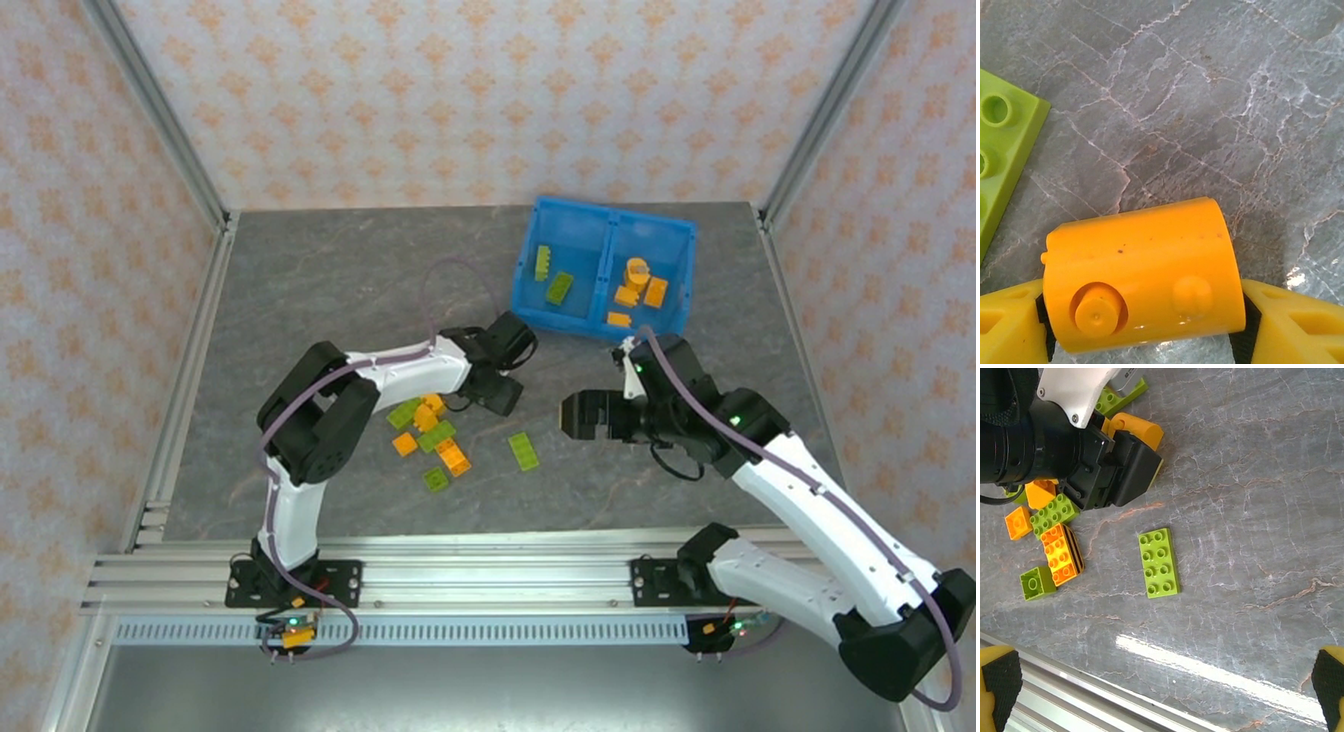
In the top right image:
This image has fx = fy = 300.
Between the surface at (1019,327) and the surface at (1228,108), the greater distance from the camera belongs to the surface at (1228,108).
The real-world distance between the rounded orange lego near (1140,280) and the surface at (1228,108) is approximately 5.5 cm.
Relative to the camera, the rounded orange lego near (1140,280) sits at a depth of 6.5 cm.
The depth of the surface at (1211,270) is 6.6 cm.
